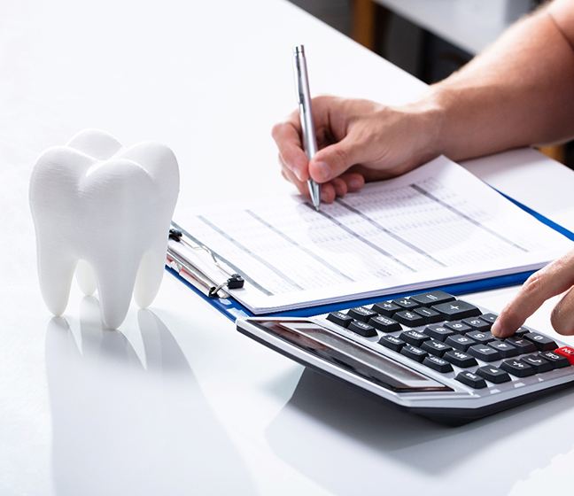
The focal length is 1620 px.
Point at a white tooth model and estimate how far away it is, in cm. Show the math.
Pixel: (103, 220)
Opposite edges: (103, 321), (110, 135)
Span in the image = √((110 - 103)² + (321 - 135)²) = 186 px
Physical span ≈ 11.3 cm
Distance = focal length · physical span / span in the image = 1620 · 11.3 / 186 = 98.4 cm
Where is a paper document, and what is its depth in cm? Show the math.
Pixel: (375, 239)
Opposite edges: (189, 234), (563, 236)
Span in the image = √((563 - 189)² + (236 - 234)²) = 374 px
Physical span ≈ 26.6 cm
Distance = focal length · physical span / span in the image = 1620 · 26.6 / 374 = 115.2 cm
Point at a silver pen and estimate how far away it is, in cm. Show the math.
Pixel: (306, 116)
Opposite edges: (298, 45), (318, 210)
Span in the image = √((318 - 298)² + (210 - 45)²) = 166 px
Physical span ≈ 12.9 cm
Distance = focal length · physical span / span in the image = 1620 · 12.9 / 166 = 125.9 cm
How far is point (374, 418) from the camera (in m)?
0.938
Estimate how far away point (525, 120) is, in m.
1.385
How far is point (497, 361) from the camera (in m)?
0.962
